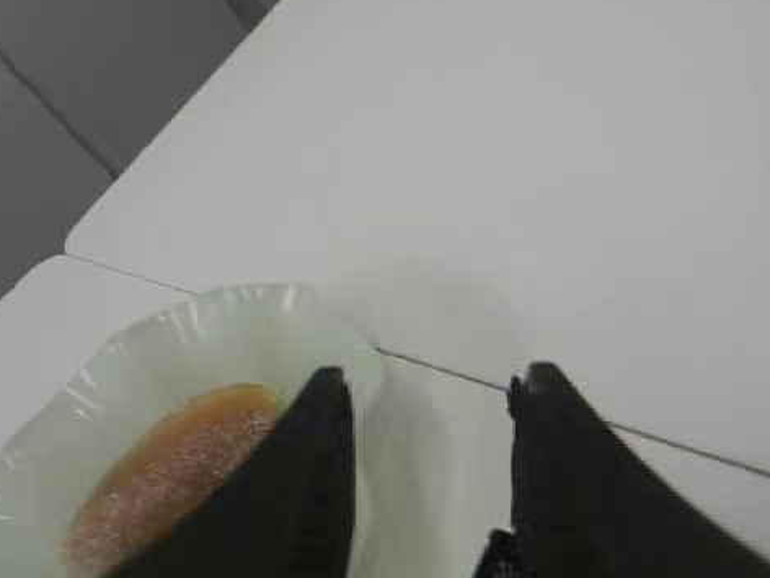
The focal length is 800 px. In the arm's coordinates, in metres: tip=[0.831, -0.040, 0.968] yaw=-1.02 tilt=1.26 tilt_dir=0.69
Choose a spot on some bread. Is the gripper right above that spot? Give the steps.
Bread: at (191, 451)
Spot straight below the gripper: below the picture
Gap right in the picture: about -0.171 m
Gap up in the picture: about 0.110 m
Picture right, in the arm's axes = (cos(yaw), sin(yaw)) = (cos(-1.02), sin(-1.02)) = (0.523, -0.852)
Picture up, in the arm's axes = (-sin(yaw), cos(yaw)) = (0.852, 0.523)
Move = gap right * picture right + gap up * picture up = -0.171 * (0.523, -0.852) + 0.110 * (0.852, 0.523) = (0.004, 0.203) m
Goal = tip + move = (0.831, -0.040) + (0.004, 0.203) = (0.835, 0.163) m
Length of the move = sqrt(0.004^2 + 0.203^2) = 0.203 m
Lined up (within 0.02 m)? 0.203 >= 0.02, so no
